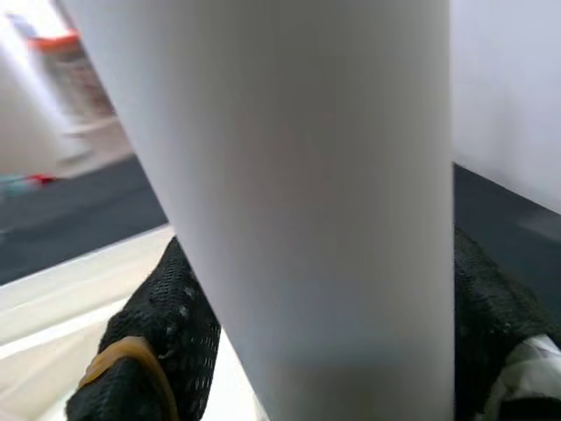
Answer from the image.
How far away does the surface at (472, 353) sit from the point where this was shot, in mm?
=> 61
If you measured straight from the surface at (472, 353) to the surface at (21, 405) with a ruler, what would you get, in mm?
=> 300
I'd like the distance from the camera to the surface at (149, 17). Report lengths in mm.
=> 38
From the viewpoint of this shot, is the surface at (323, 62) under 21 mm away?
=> no
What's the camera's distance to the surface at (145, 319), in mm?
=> 60
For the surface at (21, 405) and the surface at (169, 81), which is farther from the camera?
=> surface at (21, 405)
